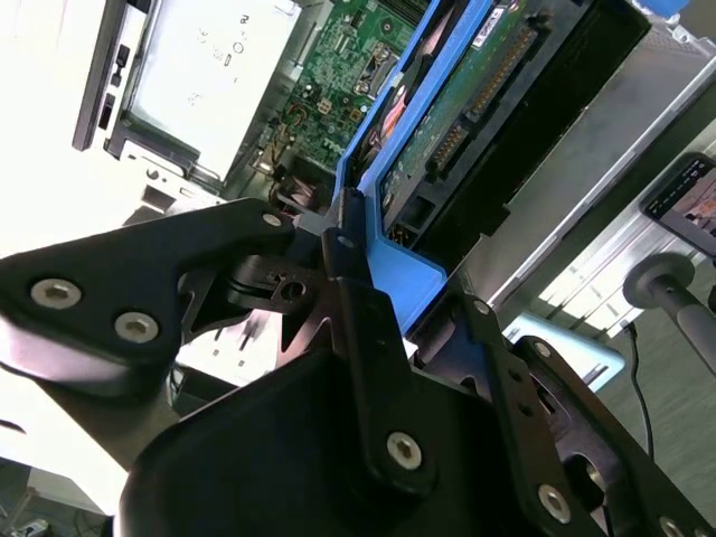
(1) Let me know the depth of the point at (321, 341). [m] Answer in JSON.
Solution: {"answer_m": 0.095}
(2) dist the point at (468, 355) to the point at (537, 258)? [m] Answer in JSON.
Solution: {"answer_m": 0.260}
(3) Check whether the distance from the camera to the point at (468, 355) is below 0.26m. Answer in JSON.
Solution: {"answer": true}
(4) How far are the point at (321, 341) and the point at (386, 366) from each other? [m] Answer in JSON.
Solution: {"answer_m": 0.020}
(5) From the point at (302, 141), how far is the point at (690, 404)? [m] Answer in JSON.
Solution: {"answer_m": 2.213}
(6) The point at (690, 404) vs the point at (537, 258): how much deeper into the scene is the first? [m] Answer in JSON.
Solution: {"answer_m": 1.556}
